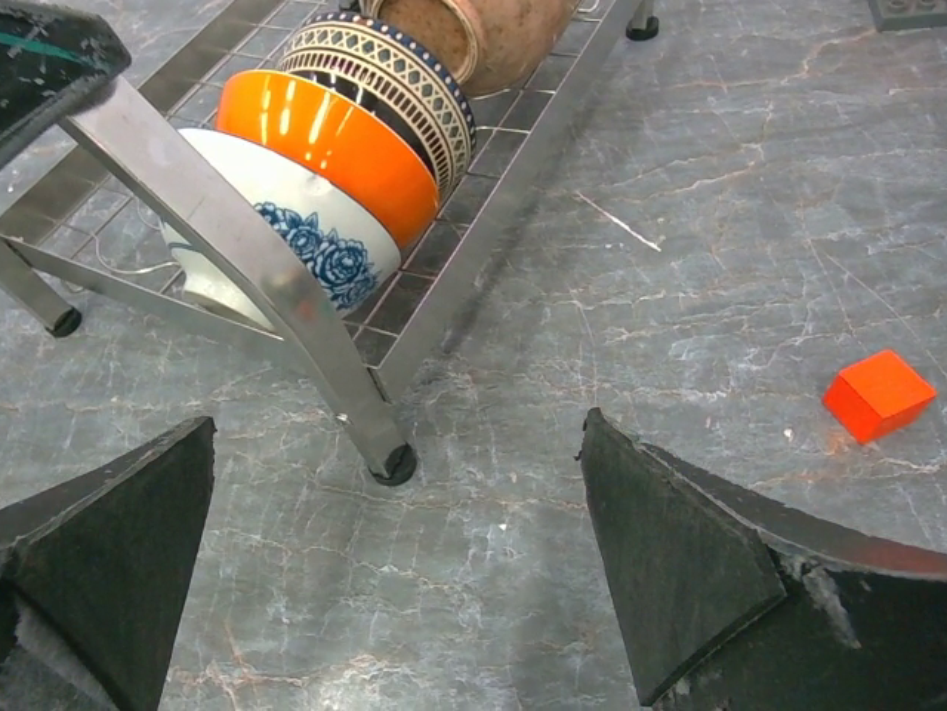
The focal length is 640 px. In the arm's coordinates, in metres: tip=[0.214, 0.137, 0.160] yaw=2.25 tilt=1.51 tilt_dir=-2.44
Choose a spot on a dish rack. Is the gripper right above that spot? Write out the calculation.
Dish rack: at (344, 363)
Going straight down, the gripper lands at: (480, 601)
Gap right in the picture ≈ -0.035 m
Gap up in the picture ≈ 0.063 m
Picture right, in the arm's axes = (cos(yaw), sin(yaw)) = (cos(2.25), sin(2.25)) = (-0.628, 0.778)
Picture up, in the arm's axes = (-sin(yaw), cos(yaw)) = (-0.778, -0.628)
Move = gap right · picture right + gap up · picture up = -0.035 · (-0.628, 0.778) + 0.063 · (-0.778, -0.628) = (-0.027, -0.067) m
Target = tip + move = (0.214, 0.137) + (-0.027, -0.067) = (0.187, 0.070) m
Distance to move = √((-0.027)² + (-0.067)²) = 0.072 m
Lined up (within 0.02 m)? 0.072 ≥ 0.02, so no
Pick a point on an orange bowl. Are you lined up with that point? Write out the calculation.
Orange bowl: at (283, 111)
Going straight down, the gripper lands at: (480, 601)
Gap right in the picture ≈ -0.053 m
Gap up in the picture ≈ 0.159 m
Picture right, in the arm's axes = (cos(yaw), sin(yaw)) = (cos(2.25), sin(2.25)) = (-0.628, 0.778)
Picture up, in the arm's axes = (-sin(yaw), cos(yaw)) = (-0.778, -0.628)
Move = gap right · picture right + gap up · picture up = -0.053 · (-0.628, 0.778) + 0.159 · (-0.778, -0.628) = (-0.090, -0.141) m
Target = tip + move = (0.214, 0.137) + (-0.090, -0.141) = (0.124, -0.004) m
Distance to move = √((-0.090)² + (-0.141)²) = 0.167 m
Lined up (within 0.02 m)? 0.167 ≥ 0.02, so no
